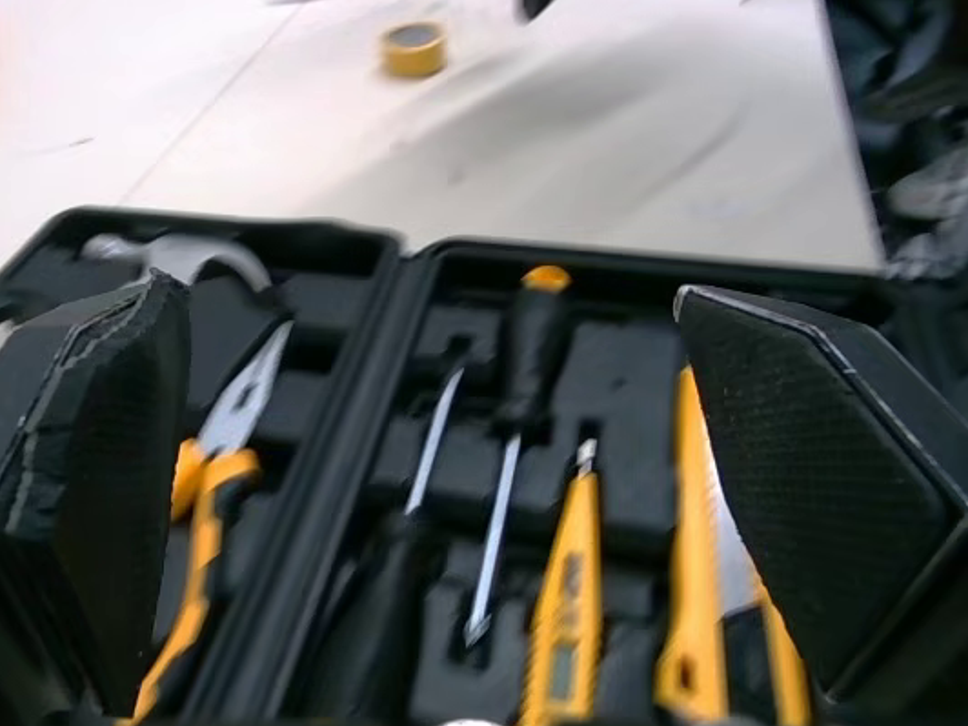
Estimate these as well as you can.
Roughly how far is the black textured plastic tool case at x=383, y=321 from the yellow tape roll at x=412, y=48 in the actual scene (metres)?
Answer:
0.274 m
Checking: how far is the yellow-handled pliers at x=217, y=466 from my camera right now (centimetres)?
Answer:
23.3 cm
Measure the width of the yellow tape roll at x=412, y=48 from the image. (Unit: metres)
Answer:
0.043 m
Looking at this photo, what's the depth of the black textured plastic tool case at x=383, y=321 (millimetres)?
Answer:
273 mm
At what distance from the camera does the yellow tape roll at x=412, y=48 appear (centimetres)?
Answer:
46.9 cm
